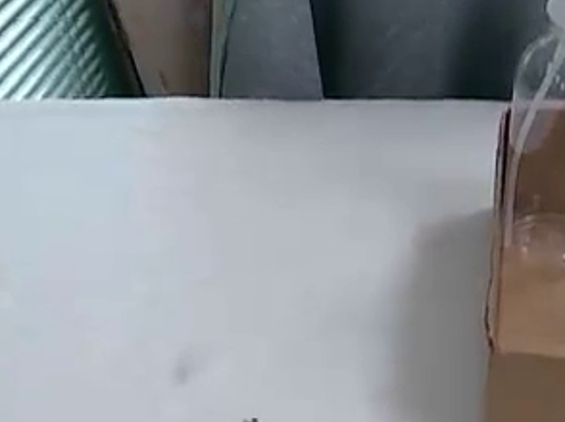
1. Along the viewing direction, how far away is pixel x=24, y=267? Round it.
0.45 m
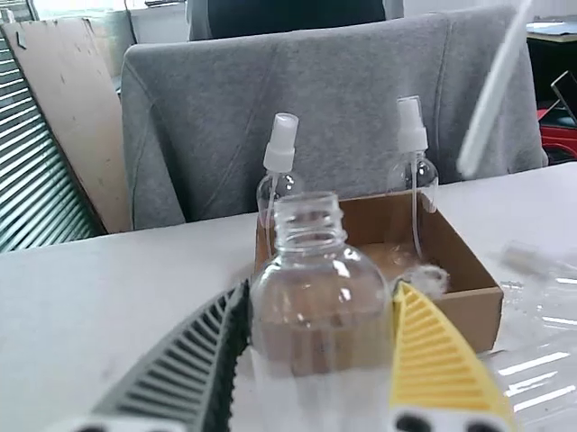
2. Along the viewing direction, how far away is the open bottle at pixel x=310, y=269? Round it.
0.12 m
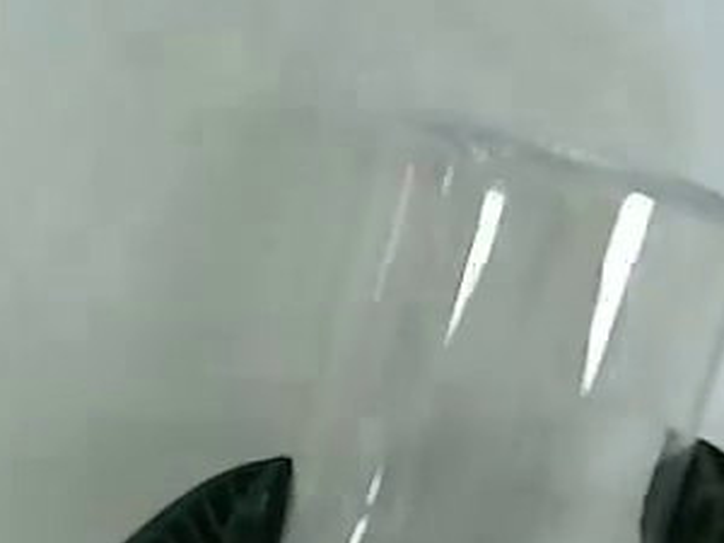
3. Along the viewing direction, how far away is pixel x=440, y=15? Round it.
0.15 m
